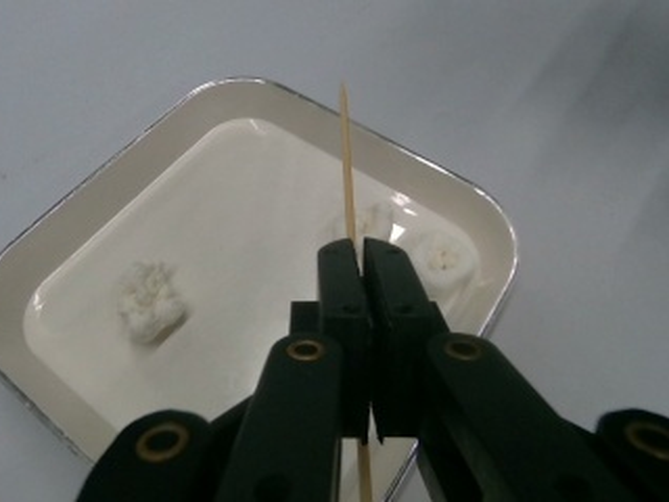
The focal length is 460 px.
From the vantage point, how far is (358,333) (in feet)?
0.258

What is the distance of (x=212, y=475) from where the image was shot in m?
0.056

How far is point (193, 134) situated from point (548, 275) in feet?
0.521

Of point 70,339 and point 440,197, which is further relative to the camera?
point 440,197

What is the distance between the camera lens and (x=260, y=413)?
58 millimetres

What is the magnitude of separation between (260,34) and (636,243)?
0.205 m

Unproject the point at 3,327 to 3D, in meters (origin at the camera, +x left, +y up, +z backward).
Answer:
(0.114, -0.026, -0.149)

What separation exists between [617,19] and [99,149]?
0.281 m

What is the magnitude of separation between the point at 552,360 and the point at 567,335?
12mm

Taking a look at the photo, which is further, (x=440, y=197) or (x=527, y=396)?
(x=440, y=197)

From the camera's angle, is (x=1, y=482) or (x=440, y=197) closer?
(x=1, y=482)

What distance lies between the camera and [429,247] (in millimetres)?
168

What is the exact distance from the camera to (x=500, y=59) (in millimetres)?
239

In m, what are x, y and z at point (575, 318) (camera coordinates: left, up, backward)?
(-0.089, -0.025, -0.171)

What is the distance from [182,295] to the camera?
0.166m

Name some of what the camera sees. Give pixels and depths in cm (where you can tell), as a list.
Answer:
- tray [3, 272]: 15.2 cm
- thin wooden stick [348, 166]

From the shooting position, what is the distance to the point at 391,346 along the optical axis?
3.01 inches

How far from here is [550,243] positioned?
0.609ft
